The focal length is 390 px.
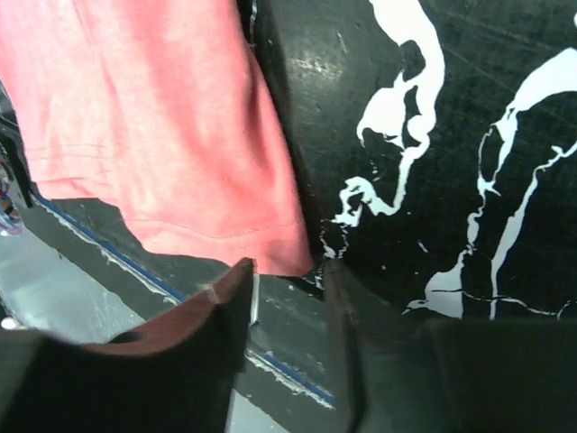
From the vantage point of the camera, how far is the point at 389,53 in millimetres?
106

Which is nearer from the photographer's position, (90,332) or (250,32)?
(250,32)

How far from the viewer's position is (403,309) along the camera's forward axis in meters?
0.14

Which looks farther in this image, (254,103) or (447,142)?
(254,103)

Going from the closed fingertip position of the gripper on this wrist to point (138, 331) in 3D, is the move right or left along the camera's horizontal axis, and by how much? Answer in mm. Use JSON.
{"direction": "left", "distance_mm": 30}

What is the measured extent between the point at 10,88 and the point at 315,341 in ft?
0.86

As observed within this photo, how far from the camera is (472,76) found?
3.73 inches

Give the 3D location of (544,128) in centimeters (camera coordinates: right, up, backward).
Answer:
(6.1, 2.1, -8.9)

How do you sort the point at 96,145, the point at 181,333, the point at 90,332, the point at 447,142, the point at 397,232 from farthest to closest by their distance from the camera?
the point at 90,332
the point at 96,145
the point at 397,232
the point at 447,142
the point at 181,333

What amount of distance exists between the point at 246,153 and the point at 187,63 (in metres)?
0.04

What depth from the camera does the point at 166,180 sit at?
161 millimetres

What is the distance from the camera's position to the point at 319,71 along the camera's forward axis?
122mm

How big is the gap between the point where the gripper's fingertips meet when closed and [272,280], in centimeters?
4.2

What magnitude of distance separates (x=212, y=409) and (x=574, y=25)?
0.12m

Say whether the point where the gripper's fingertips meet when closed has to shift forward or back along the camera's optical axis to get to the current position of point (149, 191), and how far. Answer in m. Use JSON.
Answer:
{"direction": "forward", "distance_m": 0.025}

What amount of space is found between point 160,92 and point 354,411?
0.408ft

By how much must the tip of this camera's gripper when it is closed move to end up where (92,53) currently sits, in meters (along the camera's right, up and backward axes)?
(-0.092, 0.096, -0.040)

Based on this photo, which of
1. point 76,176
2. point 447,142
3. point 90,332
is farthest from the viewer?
point 90,332

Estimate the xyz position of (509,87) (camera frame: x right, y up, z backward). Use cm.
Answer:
(5.3, 3.1, -9.1)

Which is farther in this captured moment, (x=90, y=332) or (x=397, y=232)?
(x=90, y=332)

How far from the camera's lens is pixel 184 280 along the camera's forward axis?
0.817 ft

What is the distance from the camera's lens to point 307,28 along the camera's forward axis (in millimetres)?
119

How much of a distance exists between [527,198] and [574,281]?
0.085 ft

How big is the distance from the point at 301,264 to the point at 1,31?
239 mm

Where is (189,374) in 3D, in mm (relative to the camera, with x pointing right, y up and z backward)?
(-18, -29, -73)

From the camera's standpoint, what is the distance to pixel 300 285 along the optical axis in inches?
6.95

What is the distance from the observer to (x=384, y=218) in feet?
0.43
